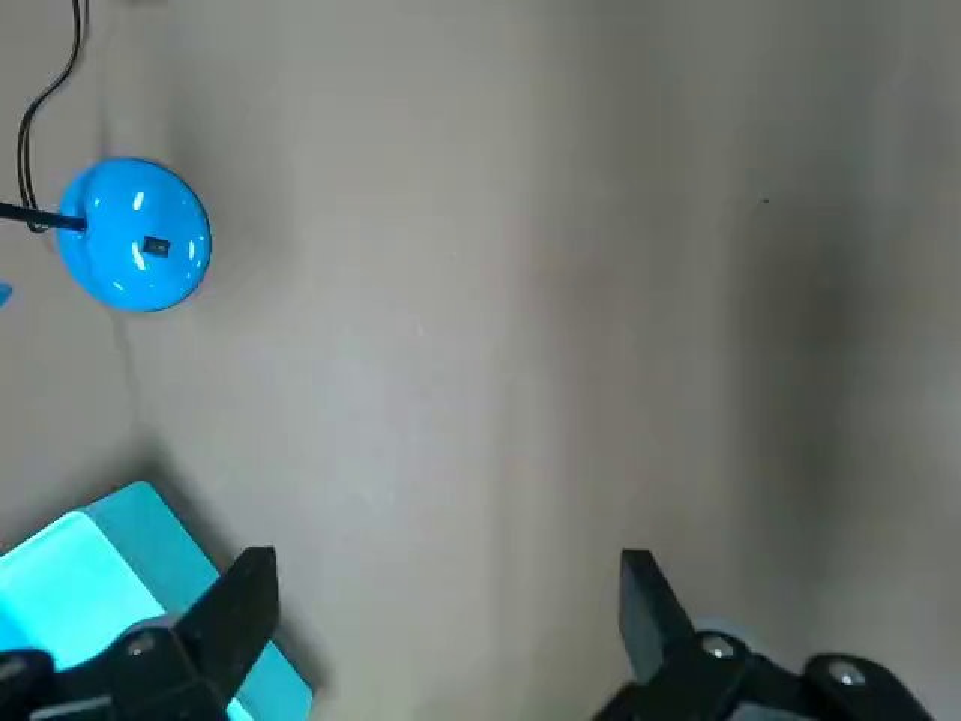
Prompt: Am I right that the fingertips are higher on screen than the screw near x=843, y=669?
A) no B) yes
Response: B) yes

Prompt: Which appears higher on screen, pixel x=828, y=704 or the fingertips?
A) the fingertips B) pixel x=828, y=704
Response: A) the fingertips

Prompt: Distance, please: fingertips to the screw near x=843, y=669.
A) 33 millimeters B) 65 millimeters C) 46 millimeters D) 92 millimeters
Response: D) 92 millimeters

